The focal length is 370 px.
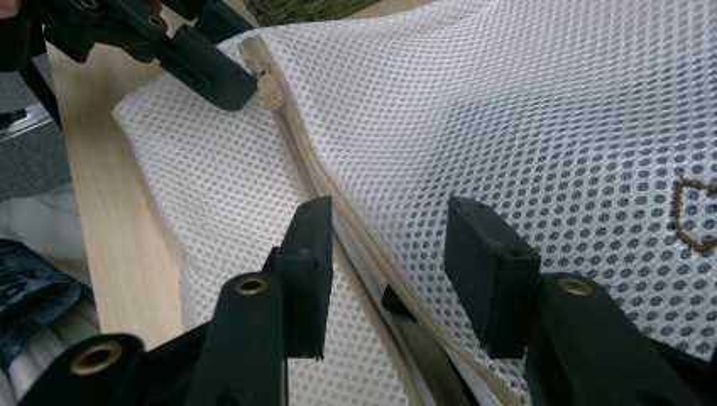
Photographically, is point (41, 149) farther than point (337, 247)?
Yes

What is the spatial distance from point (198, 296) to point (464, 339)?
0.413 feet

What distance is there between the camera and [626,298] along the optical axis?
9.4cm

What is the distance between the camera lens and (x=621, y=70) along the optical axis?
16.9cm

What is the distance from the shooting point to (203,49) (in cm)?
17.3

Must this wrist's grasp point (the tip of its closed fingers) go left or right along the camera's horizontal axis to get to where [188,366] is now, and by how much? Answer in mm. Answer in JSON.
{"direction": "left", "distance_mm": 38}

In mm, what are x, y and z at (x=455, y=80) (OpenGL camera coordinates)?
(55, 69, -206)

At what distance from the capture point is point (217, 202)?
0.195 meters

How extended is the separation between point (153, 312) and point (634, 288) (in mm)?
192

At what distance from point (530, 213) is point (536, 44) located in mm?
123

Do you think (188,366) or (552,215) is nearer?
(188,366)

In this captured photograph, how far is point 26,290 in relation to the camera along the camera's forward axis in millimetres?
209

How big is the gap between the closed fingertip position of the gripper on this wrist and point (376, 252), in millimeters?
53

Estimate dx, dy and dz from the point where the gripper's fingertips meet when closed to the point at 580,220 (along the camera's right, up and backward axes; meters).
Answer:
(0.063, 0.001, -0.005)

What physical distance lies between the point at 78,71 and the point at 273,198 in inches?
7.65

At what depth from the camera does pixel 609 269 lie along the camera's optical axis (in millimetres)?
102

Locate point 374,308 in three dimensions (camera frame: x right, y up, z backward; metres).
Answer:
(0.007, -0.047, -0.161)

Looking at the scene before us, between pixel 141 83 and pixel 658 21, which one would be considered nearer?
pixel 658 21

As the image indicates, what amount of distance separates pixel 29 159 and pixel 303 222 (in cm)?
150.7

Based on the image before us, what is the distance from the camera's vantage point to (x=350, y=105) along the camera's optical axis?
201mm

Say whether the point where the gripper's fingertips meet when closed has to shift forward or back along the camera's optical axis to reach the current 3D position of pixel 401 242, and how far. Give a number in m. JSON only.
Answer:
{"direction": "forward", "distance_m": 0.043}

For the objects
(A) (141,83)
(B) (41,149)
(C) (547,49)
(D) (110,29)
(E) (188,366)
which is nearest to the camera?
(E) (188,366)

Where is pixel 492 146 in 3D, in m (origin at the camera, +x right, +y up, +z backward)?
(0.060, 0.025, -0.162)

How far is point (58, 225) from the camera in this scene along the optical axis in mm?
284

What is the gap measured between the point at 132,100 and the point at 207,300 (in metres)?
0.130

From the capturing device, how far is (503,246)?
7.6 centimetres

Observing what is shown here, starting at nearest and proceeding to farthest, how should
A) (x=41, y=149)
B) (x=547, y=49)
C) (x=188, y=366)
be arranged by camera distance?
(x=188, y=366) < (x=547, y=49) < (x=41, y=149)
